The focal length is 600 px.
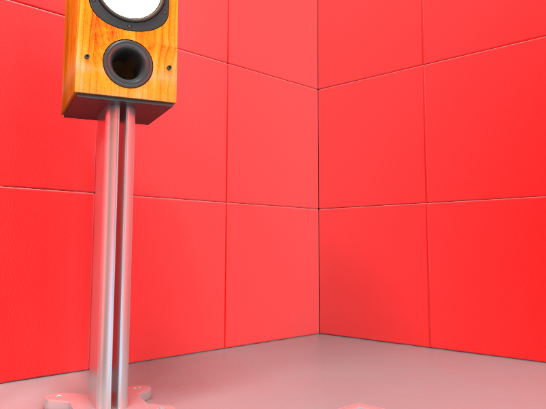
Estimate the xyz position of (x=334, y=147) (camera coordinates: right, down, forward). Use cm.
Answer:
(25, -23, 242)

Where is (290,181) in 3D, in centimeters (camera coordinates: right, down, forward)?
(7, -9, 235)

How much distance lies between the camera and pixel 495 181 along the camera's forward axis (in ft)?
6.37

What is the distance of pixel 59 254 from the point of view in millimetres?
1672

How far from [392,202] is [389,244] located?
0.15m

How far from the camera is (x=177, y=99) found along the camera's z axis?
198cm

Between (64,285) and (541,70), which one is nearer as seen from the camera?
(64,285)

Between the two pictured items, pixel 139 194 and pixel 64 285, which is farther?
pixel 139 194

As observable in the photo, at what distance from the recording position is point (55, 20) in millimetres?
1692

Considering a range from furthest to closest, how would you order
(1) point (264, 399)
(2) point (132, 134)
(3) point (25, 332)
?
(3) point (25, 332)
(1) point (264, 399)
(2) point (132, 134)

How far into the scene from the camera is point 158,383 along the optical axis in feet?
5.08

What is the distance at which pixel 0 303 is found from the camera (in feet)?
5.11

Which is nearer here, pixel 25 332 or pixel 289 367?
pixel 25 332

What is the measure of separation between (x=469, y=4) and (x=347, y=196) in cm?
83

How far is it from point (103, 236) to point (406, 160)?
1280 millimetres

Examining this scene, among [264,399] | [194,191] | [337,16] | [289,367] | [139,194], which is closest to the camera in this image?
[264,399]

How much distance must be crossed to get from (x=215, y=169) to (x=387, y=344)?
2.85 feet

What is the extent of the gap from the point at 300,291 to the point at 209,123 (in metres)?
0.76

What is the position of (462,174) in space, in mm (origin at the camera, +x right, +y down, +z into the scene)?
(639, -102, 2026)

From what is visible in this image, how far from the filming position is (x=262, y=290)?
7.27 feet

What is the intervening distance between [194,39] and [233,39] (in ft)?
0.61

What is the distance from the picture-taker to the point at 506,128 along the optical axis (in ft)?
6.31

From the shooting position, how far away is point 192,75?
2.03 meters
